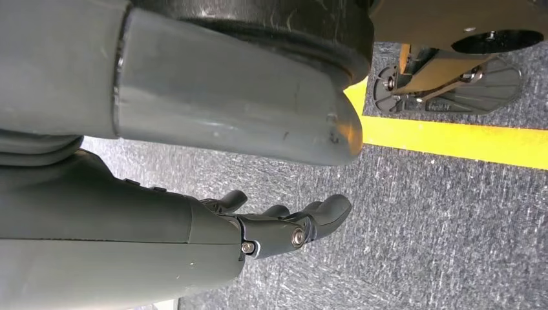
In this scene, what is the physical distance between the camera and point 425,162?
52.2 cm

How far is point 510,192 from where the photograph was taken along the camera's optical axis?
0.448 meters

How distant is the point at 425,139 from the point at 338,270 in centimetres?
31.6

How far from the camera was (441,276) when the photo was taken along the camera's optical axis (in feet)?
1.624

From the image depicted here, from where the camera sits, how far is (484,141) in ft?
1.563

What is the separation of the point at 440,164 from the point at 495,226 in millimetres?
125

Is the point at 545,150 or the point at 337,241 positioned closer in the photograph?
the point at 545,150

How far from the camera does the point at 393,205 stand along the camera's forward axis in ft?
1.798

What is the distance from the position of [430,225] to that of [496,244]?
9.5 centimetres

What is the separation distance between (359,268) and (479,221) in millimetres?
231

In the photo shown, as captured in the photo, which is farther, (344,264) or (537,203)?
(344,264)

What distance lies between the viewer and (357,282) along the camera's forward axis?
58.0cm

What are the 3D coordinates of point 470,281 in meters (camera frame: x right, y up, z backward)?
(0.323, -0.211, -0.472)

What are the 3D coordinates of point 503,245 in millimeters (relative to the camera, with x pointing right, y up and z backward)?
(359, -143, -449)

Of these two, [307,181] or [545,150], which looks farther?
[307,181]

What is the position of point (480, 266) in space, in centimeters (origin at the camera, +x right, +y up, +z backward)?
(33.5, -18.3, -46.4)

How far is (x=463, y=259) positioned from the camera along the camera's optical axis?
478 millimetres

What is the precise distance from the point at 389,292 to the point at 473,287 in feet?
0.450

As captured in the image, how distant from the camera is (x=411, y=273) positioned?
1.714ft

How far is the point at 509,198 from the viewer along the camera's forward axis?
0.448 meters

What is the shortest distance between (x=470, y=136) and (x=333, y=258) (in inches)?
13.69
